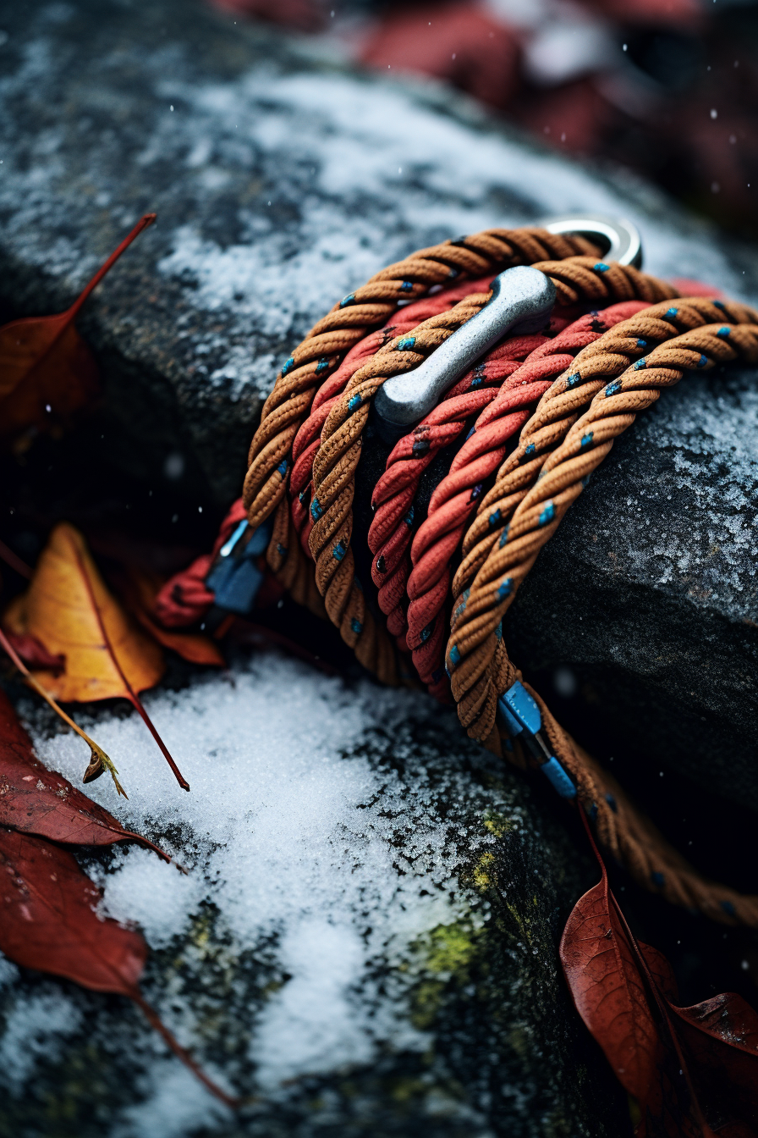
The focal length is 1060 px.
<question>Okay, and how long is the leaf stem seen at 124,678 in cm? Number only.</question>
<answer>6</answer>
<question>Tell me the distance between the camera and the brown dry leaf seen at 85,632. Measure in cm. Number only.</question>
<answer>28</answer>
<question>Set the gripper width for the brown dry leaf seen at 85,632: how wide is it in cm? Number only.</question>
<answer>3</answer>
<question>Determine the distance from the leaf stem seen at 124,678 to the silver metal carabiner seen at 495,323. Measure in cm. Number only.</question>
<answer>13</answer>
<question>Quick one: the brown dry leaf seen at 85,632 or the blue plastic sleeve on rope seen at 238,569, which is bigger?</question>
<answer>brown dry leaf</answer>
